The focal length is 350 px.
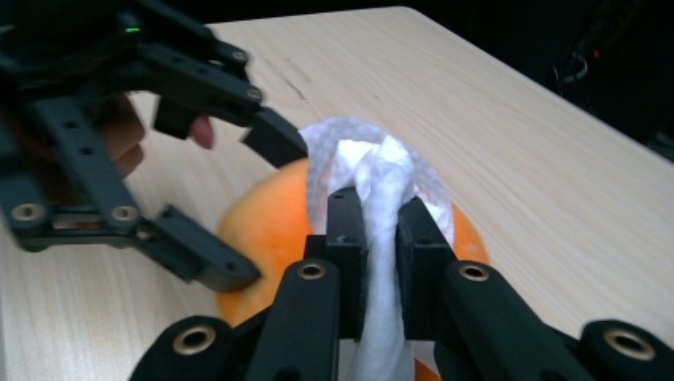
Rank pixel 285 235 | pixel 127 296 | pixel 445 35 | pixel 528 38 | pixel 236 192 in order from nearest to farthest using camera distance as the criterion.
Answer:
pixel 285 235 → pixel 127 296 → pixel 236 192 → pixel 445 35 → pixel 528 38

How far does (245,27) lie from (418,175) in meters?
0.441

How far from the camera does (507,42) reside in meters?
1.422

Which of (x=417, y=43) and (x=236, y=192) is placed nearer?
(x=236, y=192)

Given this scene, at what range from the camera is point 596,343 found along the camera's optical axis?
52 mm

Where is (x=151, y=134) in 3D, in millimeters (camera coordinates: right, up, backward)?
(-162, 49, -302)

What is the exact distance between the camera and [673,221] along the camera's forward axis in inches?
12.80

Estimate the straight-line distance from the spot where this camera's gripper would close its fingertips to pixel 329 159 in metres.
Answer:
0.022

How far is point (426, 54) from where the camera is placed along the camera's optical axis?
49.6 cm

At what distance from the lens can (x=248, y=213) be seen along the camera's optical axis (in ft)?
0.377

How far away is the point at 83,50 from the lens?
0.123 metres

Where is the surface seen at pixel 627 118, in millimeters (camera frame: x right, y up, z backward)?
(1216, 303, -1436)

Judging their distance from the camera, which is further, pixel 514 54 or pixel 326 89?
pixel 514 54

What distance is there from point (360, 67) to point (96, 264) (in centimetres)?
35.2

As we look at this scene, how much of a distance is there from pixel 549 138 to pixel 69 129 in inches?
17.04

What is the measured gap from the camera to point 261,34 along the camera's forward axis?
463 mm

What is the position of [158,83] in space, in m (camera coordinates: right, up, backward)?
(-0.075, 0.045, -0.145)

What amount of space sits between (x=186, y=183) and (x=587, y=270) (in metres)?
0.320

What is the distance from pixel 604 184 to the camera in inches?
13.69

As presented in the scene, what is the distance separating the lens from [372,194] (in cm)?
9.5

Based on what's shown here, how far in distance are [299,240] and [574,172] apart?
1.189 ft

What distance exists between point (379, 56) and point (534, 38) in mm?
1245

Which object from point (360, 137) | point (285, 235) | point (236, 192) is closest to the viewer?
point (285, 235)

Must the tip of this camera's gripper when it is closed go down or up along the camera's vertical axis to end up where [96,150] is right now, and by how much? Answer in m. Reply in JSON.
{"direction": "up", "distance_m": 0.020}

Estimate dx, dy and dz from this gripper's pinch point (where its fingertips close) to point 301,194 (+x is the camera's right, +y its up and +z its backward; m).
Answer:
(-0.021, 0.005, -0.003)

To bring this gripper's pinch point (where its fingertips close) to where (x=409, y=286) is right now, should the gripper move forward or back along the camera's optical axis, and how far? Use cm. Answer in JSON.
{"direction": "back", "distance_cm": 3.8}

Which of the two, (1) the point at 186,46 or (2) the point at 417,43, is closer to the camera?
(1) the point at 186,46
